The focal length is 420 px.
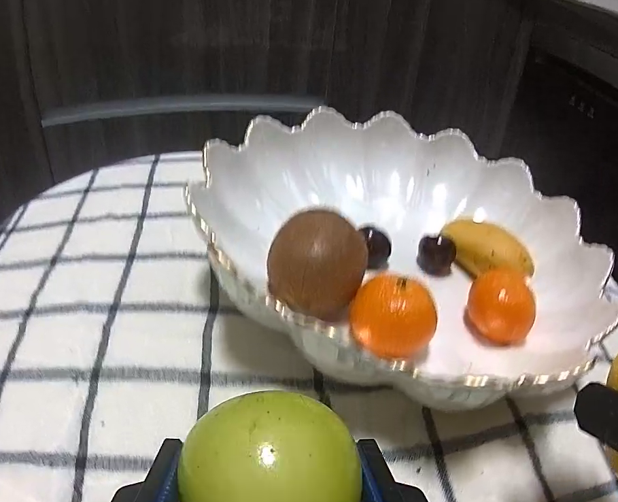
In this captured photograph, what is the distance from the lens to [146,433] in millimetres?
177

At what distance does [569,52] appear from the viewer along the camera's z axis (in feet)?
1.993

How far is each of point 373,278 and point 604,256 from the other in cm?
17.3

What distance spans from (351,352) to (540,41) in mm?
850

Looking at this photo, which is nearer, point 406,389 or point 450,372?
point 406,389

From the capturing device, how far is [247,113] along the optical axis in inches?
31.87

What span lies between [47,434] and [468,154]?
38.2 cm

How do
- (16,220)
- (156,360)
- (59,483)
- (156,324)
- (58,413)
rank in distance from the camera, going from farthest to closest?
(16,220) > (156,324) > (156,360) > (58,413) > (59,483)

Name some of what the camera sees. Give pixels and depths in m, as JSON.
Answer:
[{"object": "green apple", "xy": [270, 493], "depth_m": 0.077}, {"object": "white scalloped bowl", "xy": [410, 180], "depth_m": 0.372}]

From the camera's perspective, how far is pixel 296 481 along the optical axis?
0.079 metres

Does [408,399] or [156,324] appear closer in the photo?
[408,399]

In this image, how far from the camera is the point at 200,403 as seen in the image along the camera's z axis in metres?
0.197

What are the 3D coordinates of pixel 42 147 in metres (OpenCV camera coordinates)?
(-0.558, -0.256, 0.758)

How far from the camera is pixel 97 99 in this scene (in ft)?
2.412

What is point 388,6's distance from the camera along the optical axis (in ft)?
2.314

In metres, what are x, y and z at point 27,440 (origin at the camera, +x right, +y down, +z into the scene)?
(-0.141, 0.088, 0.159)

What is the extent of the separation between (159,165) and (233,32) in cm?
44.8

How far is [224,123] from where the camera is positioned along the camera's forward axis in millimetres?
815
